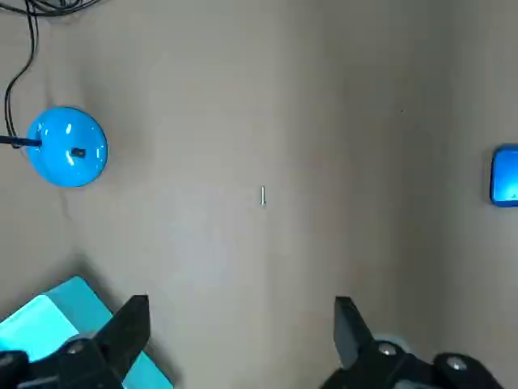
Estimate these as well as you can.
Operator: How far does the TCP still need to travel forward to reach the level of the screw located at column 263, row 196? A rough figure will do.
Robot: roughly 42 cm
